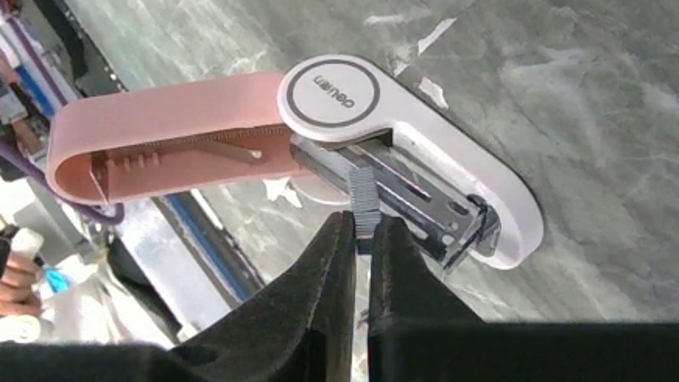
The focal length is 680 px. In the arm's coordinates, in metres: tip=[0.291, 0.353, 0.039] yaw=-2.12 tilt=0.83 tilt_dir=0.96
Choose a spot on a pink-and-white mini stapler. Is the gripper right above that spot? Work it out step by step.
Pink-and-white mini stapler: pixel (326, 119)
Spot straight below the gripper: (420, 191)
Offset right in the image ≈ -0.023 m
Offset up in the image ≈ 0.012 m
Image right, in the arm's axes = (cos(yaw), sin(yaw)) = (cos(-2.12), sin(-2.12)) = (-0.522, -0.853)
Image up, in the arm's axes = (-sin(yaw), cos(yaw)) = (0.853, -0.522)
Move = offset right · image right + offset up · image up = -0.023 · (-0.522, -0.853) + 0.012 · (0.853, -0.522) = (0.022, 0.013) m
New position = tip + move = (0.291, 0.353) + (0.022, 0.013) = (0.313, 0.366) m
Length of the move = √(0.022² + 0.013²) = 0.026 m
Lined up (within 0.02 m)? 0.026 ≥ 0.02, so no
